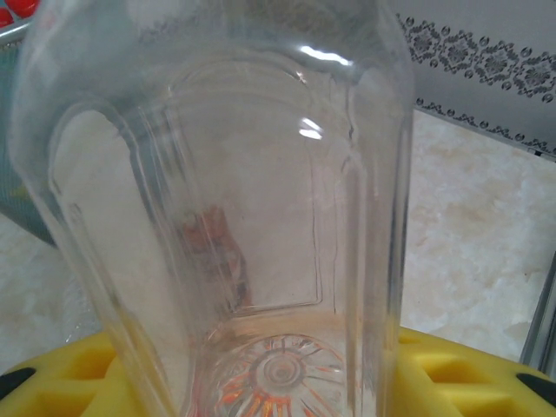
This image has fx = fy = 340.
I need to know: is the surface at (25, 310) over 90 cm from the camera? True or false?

False

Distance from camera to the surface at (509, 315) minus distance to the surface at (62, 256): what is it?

-7.2 cm

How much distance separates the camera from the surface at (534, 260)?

41.2 cm

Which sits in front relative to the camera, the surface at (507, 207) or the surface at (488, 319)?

The surface at (488, 319)

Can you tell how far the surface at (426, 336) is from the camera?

8.0 cm

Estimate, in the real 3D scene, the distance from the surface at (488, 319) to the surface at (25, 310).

53.7 cm

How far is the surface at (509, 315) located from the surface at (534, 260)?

8.8 cm

